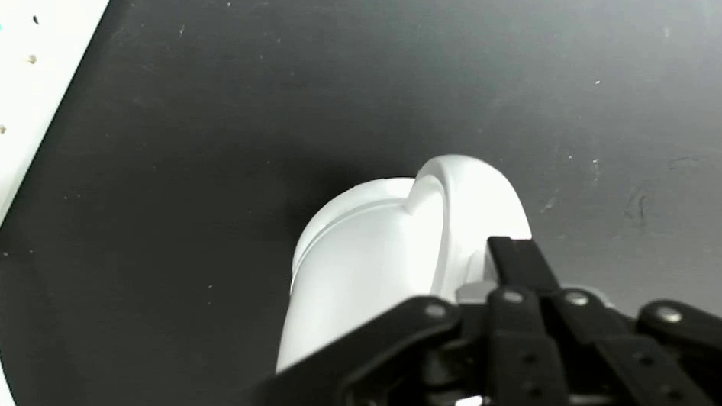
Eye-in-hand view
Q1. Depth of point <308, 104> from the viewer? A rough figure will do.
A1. Roughly 32 centimeters.

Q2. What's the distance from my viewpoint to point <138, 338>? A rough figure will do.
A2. Roughly 39 centimeters.

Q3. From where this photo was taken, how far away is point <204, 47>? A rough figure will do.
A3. Roughly 31 centimeters.

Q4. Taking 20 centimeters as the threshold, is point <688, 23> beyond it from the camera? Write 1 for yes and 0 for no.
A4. 1

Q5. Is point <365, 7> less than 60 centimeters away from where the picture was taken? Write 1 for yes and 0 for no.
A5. 1

